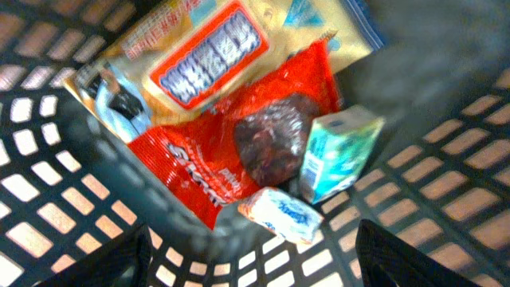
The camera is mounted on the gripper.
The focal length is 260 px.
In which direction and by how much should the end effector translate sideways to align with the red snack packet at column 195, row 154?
Left: 4.5 cm.
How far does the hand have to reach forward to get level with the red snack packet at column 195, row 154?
10.2 cm.
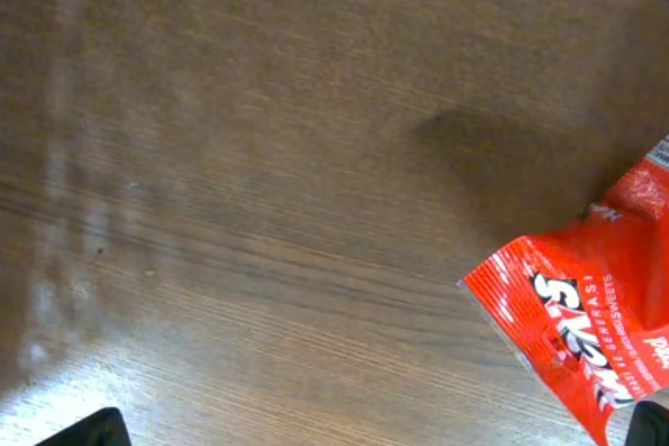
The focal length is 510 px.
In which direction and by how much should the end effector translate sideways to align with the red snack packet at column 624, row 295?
Right: 8.8 cm.
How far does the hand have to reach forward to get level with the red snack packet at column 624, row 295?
8.6 cm.
